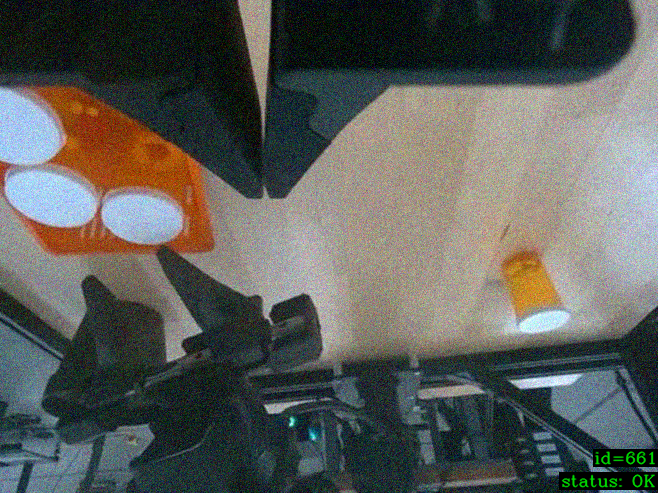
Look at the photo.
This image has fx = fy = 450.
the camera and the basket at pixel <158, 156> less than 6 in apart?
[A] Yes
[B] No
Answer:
B
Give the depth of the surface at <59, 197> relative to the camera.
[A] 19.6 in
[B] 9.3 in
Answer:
B
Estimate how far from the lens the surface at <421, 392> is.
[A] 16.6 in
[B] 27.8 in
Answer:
B
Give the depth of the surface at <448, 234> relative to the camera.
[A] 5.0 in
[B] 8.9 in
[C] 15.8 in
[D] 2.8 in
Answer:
C
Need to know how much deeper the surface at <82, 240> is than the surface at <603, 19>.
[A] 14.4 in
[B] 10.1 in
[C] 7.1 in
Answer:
B
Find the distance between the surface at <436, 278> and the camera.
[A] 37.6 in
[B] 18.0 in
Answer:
B
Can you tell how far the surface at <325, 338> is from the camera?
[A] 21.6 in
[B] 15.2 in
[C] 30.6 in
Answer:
A
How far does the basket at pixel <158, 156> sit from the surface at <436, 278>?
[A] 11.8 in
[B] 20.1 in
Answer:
A
